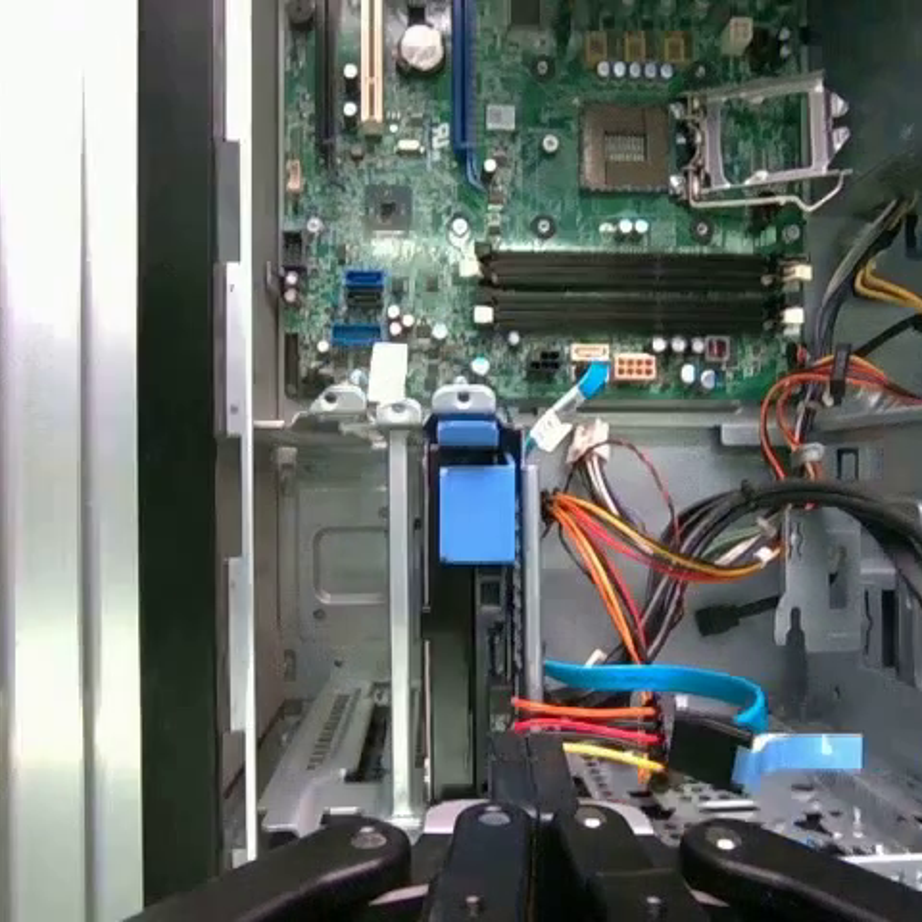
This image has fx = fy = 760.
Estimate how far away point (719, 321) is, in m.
0.351
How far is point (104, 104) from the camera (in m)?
0.355
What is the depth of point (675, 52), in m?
0.350
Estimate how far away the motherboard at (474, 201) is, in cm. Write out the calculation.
Real size ≈ 22.8 cm
Opposite edges: (285, 201), (786, 201)
Size in the image = 786 − 285 = 501 px
Depth = focal length × real size / size in the image = 760 × 22.8 / 501 = 34.6 cm
